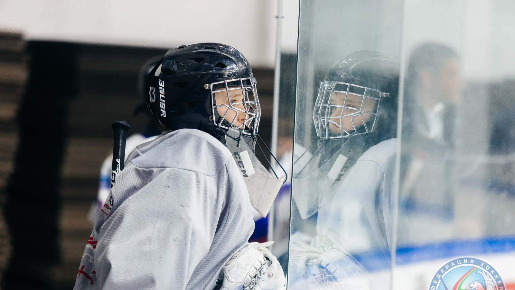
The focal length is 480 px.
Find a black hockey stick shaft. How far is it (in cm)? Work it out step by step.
Position in the image: (118, 147)
Edges: (112, 187), (121, 120)
Size in pixels = √((121 − 112)² + (187 − 120)²) = 68 px
True size ≈ 17.0 cm
Depth = focal length × true size / size in pixels = 480 × 17.0 / 68 = 120.0 cm
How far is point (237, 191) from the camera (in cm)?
101.8
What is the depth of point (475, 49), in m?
0.88
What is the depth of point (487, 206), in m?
0.89
